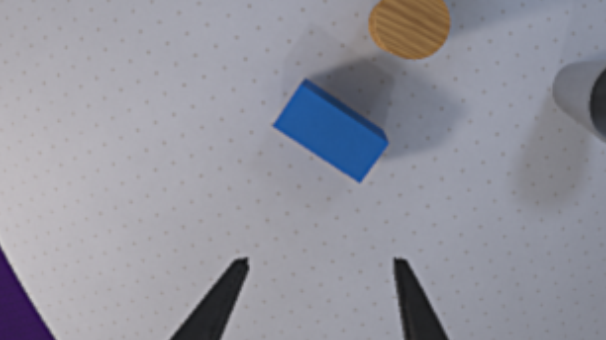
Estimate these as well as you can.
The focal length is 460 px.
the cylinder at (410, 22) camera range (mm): 272
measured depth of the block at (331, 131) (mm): 338
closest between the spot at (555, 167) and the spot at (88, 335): spot at (555, 167)
